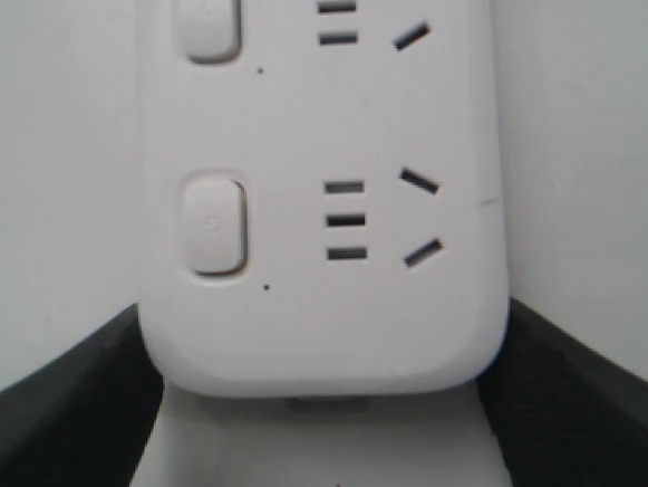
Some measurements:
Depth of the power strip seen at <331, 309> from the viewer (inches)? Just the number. 3.8
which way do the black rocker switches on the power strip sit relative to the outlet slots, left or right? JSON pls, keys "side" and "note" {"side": "left", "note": "the rocker switches are white, not black"}
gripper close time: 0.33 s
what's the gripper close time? The gripper close time is 0.33 s.
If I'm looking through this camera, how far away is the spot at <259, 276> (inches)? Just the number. 3.8
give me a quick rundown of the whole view A power strip with rocker switches and slotted outlets fills the middle of the frame, with its top end cut off by the image edge. Dark gripper fingers show at the lower left and lower right. The background is plain and pale, and the image is a bit soft.
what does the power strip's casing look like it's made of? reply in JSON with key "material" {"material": "plastic"}
